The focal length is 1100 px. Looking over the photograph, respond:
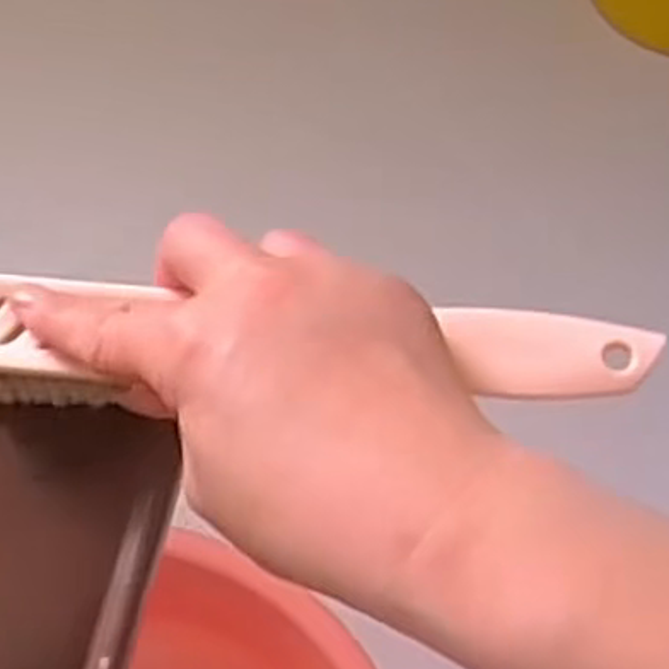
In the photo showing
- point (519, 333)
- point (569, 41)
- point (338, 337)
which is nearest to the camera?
point (338, 337)

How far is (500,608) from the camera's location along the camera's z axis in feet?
0.815

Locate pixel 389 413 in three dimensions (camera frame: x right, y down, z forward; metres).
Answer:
(0.014, 0.020, 0.275)

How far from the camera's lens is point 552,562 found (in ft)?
0.814

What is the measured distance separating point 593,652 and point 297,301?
0.115 m

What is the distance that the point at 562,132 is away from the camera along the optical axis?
1071 mm

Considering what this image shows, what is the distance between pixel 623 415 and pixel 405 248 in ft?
0.972

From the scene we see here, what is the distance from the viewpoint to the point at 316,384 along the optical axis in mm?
280

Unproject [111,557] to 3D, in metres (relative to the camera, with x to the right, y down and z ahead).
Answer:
(-0.072, 0.072, 0.373)

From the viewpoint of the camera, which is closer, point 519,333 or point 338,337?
point 338,337

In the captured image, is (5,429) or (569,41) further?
(569,41)

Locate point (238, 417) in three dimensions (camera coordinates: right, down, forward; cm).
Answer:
(-2.4, 2.0, 27.8)

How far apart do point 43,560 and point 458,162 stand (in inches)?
32.10

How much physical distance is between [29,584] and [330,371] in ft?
0.467

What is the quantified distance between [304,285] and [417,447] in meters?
0.057

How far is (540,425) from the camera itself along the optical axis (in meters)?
0.963

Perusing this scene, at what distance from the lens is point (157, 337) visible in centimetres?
29.7

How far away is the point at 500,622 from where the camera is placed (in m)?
0.248

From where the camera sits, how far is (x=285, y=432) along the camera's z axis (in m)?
0.274

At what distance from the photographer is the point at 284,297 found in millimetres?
295

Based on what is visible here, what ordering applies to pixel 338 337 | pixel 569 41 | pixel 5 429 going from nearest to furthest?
1. pixel 338 337
2. pixel 5 429
3. pixel 569 41

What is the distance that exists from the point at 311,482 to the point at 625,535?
2.95 inches
